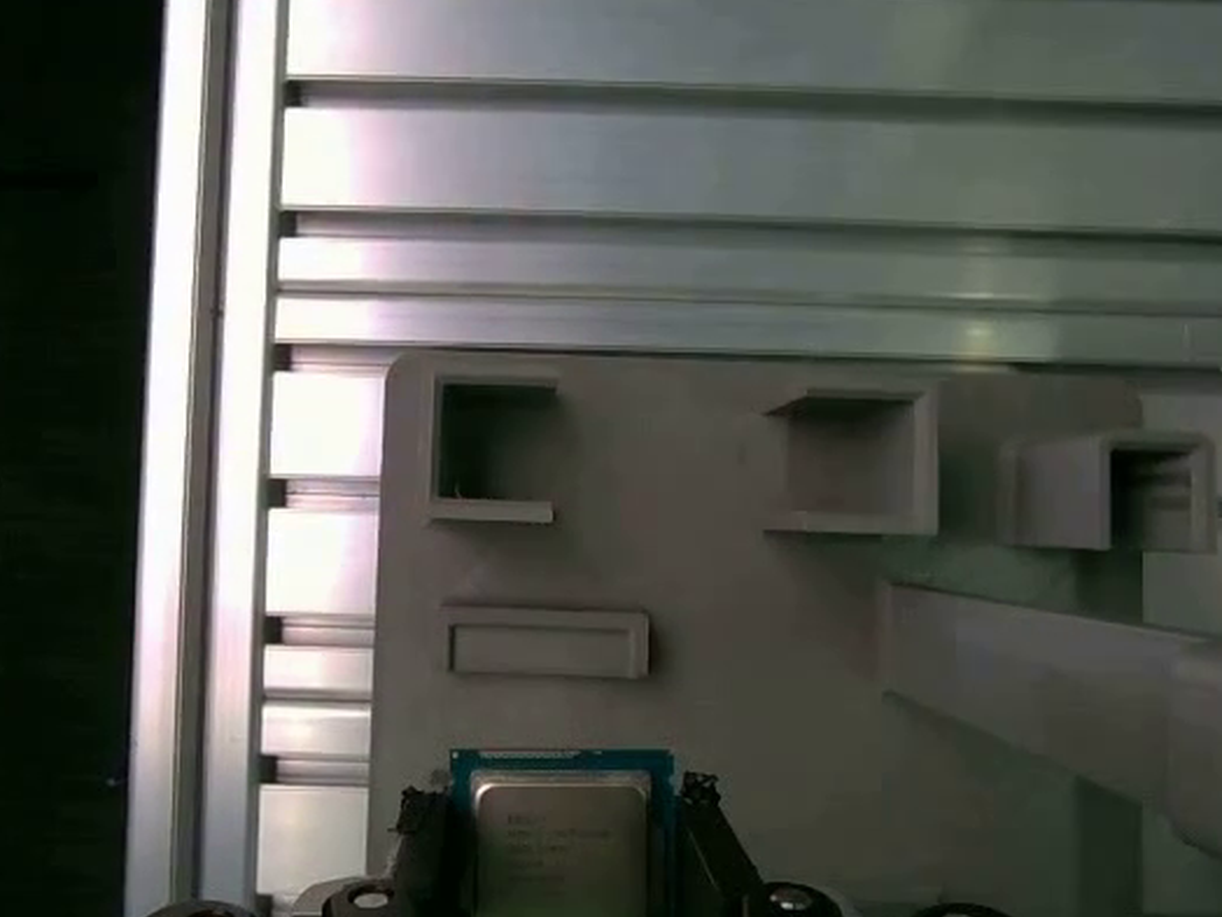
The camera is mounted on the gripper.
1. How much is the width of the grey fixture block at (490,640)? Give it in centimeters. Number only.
1.8
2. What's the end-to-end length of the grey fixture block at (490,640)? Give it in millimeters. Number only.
54
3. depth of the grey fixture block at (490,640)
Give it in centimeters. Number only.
25.1
